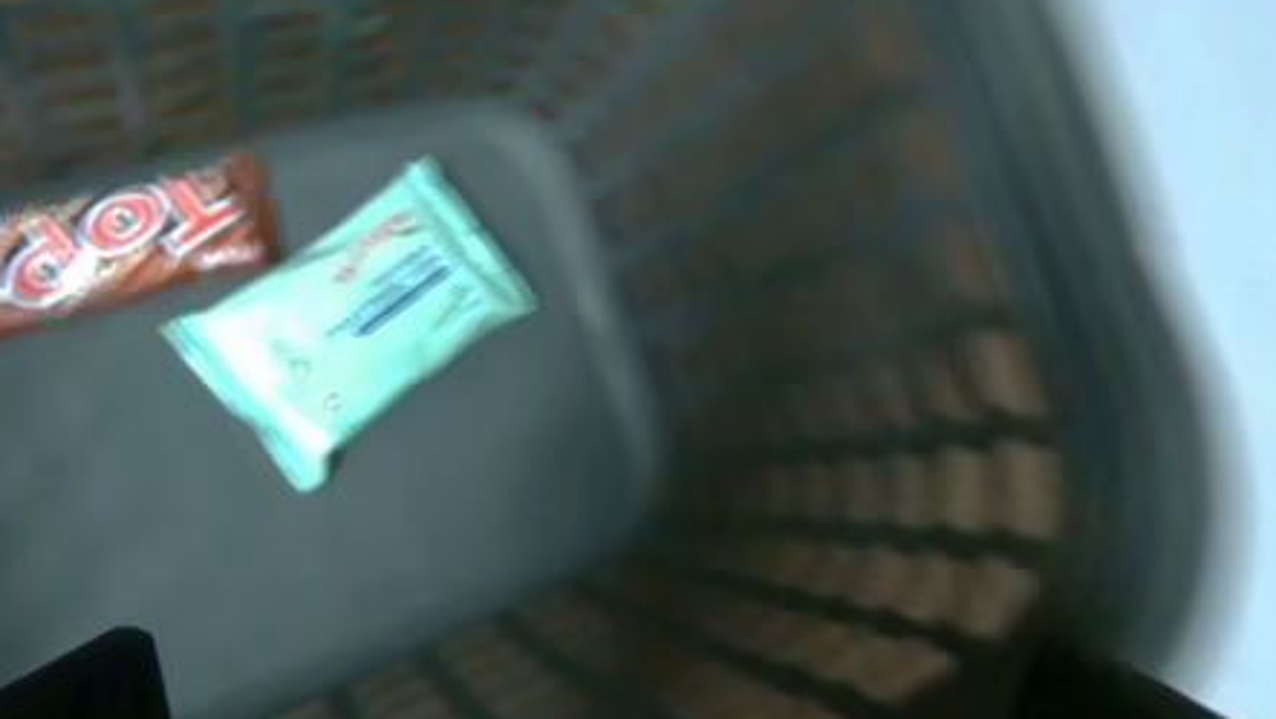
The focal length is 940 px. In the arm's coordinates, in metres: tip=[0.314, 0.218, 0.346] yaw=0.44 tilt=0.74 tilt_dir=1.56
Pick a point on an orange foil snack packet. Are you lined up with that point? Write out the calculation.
Orange foil snack packet: pixel (47, 261)
Where the gripper would land if lowered straight down: (288, 571)
Gap right in the image ≈ -0.099 m
Gap up in the image ≈ 0.116 m
Image right, in the arm's axes = (cos(yaw), sin(yaw)) = (cos(0.44), sin(0.44)) = (0.905, 0.426)
Image up, in the arm's axes = (-sin(yaw), cos(yaw)) = (-0.426, 0.905)
Move = gap right × image right + gap up × image up = -0.099 × (0.905, 0.426) + 0.116 × (-0.426, 0.905) = (-0.139, 0.063) m
Goal = tip + move = (0.314, 0.218) + (-0.139, 0.063) = (0.175, 0.281) m
Length of the move = √((-0.139)² + 0.063²) = 0.153 m
Lined up (within 0.02 m)? 0.153 ≥ 0.02, so no
